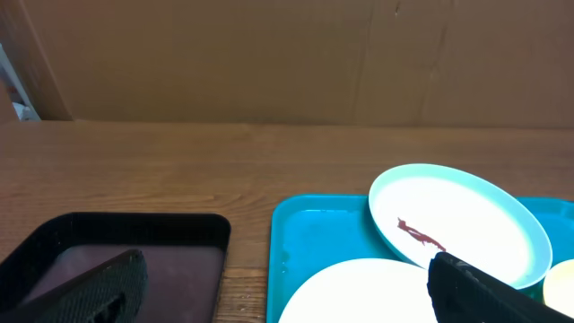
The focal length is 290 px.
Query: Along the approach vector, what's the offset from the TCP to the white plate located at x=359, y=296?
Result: ~0.113 m
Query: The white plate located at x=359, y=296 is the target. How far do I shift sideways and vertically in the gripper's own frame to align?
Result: 0.066 m to the right; 0.154 m down
